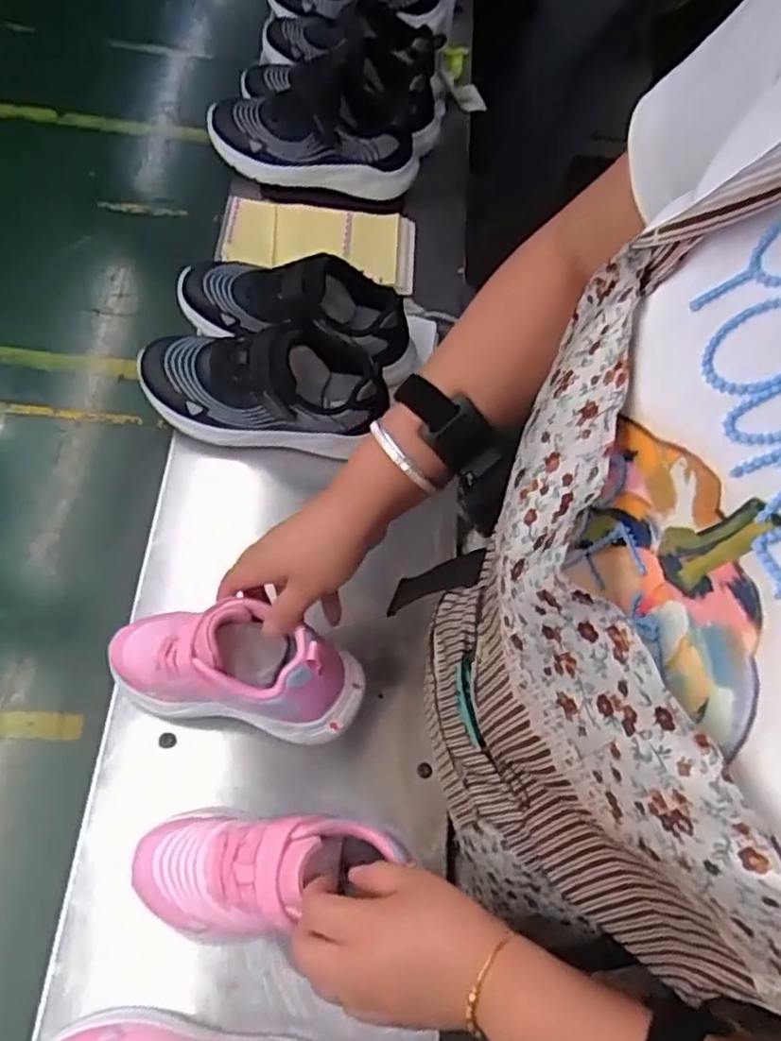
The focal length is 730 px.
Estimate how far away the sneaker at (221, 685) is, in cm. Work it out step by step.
Opposite edges: (109, 643), (365, 691)
True size across the line of sight ≈ 18.0 cm
Apparent size = √((365 - 109)² + (691 - 643)²) = 260 px
Depth = focal length · true size / apparent size = 730 · 18.0 / 260 = 50.5 cm
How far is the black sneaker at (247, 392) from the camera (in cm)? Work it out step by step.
Opposite edges: (138, 370), (389, 400)
True size across the line of sight ≈ 22.6 cm
Apparent size = √((389 - 138)² + (400 - 370)²) = 253 px
Depth = focal length · true size / apparent size = 730 · 22.6 / 253 = 65.2 cm
